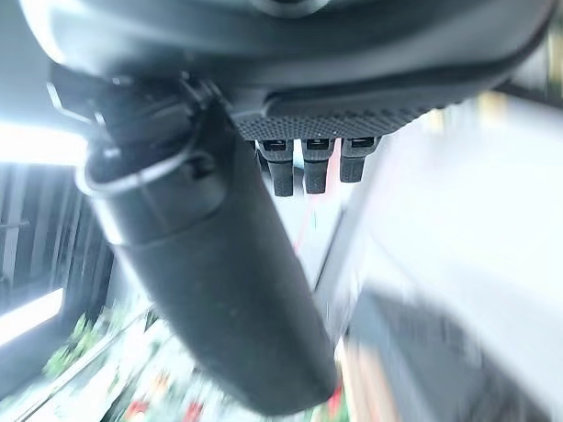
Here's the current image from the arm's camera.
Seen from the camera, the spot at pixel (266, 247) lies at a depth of 6.4 cm.
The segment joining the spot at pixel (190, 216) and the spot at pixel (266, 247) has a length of 1.9 cm.
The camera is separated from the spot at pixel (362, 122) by 7.3 cm.
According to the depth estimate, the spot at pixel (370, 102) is 5.5 cm from the camera.
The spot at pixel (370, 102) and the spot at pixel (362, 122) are 1.8 cm apart.
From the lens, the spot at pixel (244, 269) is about 6.2 cm away.
